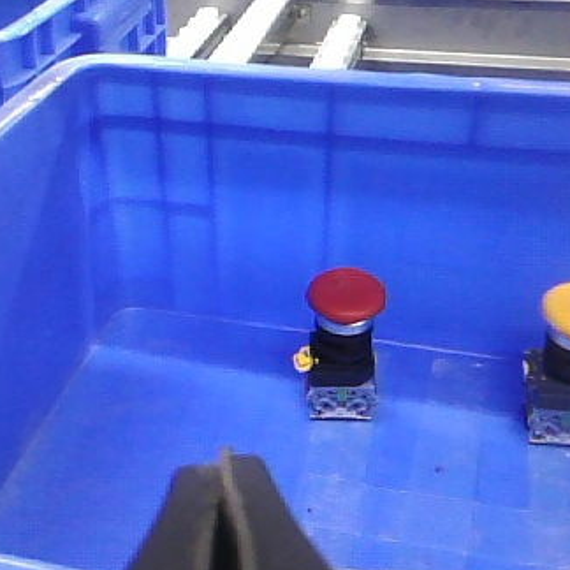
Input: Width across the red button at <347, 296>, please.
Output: 3.6 cm
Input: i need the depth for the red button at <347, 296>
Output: 40.2 cm
